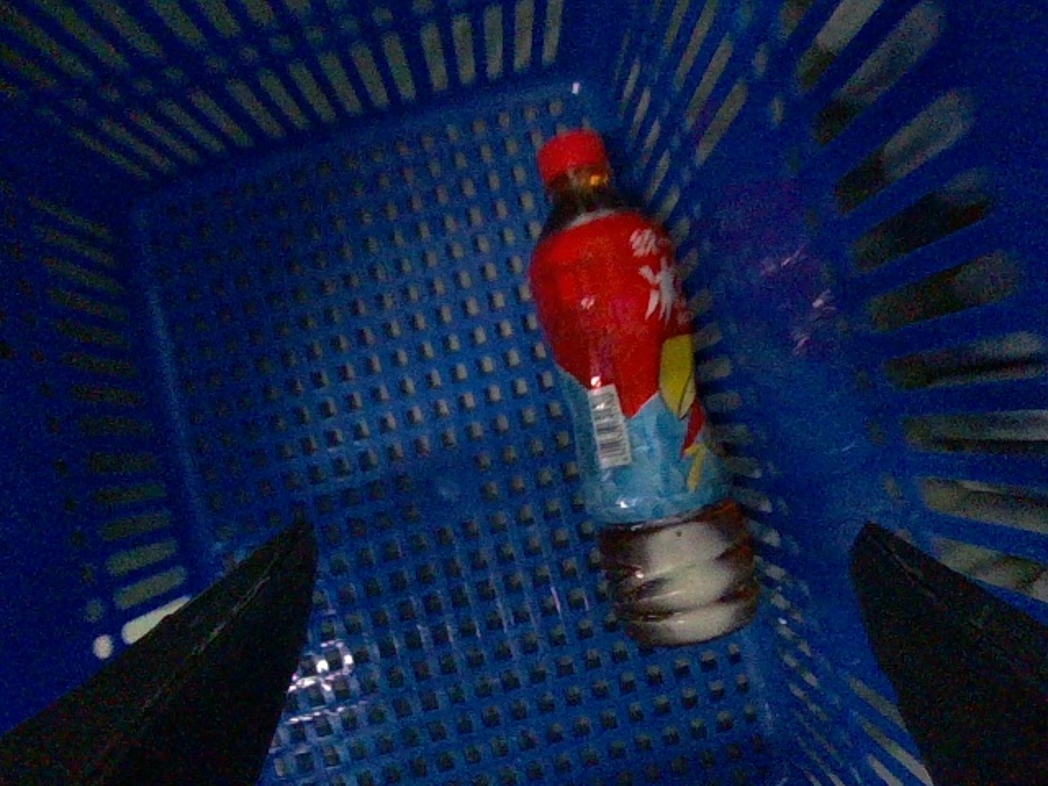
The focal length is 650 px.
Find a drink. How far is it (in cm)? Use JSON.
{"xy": [609, 298], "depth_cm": 26.7}
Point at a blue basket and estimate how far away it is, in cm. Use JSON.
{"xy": [274, 208], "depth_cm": 33.9}
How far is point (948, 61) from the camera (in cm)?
12.7
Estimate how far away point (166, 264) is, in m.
0.339
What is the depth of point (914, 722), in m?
0.087
